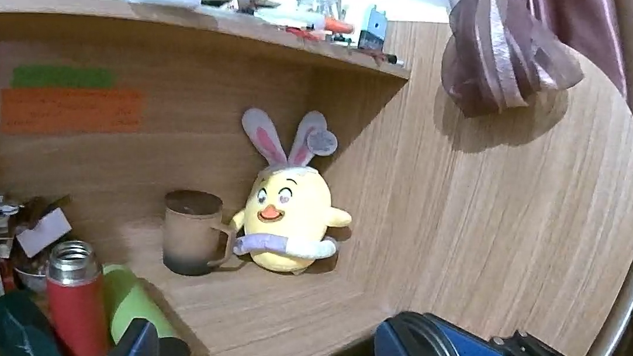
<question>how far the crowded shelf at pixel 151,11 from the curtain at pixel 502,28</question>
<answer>34 cm</answer>
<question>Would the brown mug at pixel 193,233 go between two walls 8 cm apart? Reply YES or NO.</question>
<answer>NO</answer>
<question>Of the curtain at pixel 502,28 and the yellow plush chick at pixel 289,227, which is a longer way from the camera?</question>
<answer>the yellow plush chick</answer>
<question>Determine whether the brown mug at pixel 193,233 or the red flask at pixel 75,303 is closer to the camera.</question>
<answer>the red flask</answer>
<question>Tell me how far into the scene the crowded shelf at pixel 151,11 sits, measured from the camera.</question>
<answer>25 cm</answer>
